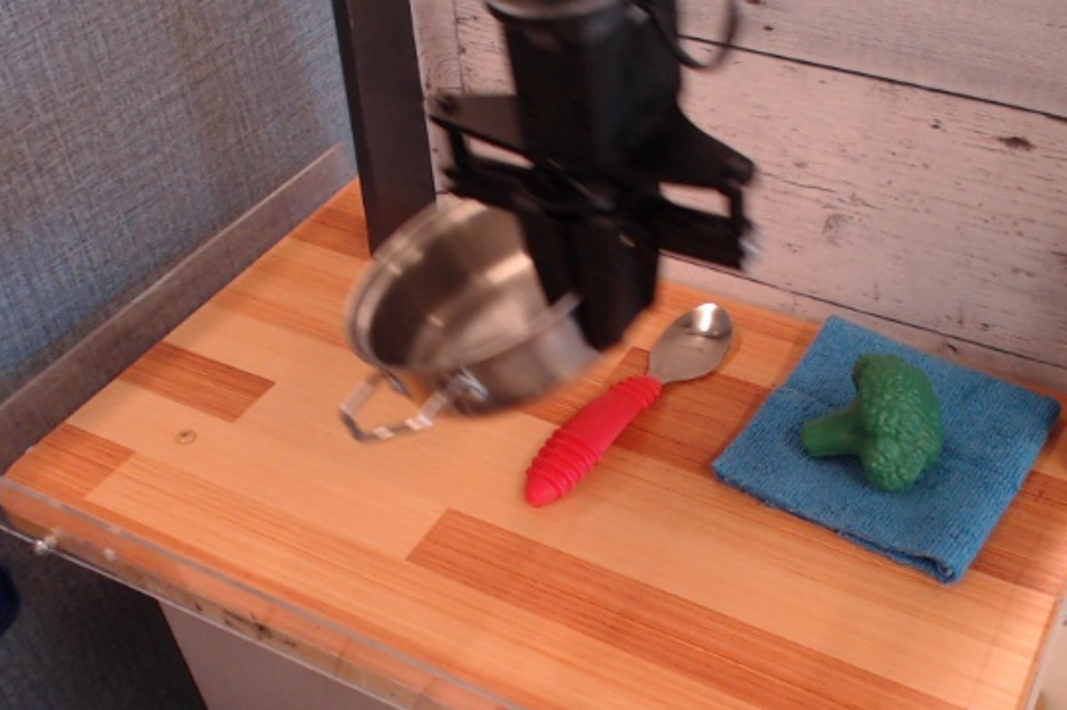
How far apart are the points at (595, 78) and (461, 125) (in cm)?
5.6
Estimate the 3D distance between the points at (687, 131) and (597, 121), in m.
0.030
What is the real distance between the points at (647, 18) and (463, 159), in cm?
7.5
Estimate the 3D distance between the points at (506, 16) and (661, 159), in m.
0.055
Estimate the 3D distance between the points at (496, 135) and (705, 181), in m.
0.064
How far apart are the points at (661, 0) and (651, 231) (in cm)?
6.1
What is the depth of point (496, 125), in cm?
34.3
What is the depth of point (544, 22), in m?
0.292
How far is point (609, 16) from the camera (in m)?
0.294
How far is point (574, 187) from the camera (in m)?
0.351
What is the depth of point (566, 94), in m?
0.314
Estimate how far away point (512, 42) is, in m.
0.311
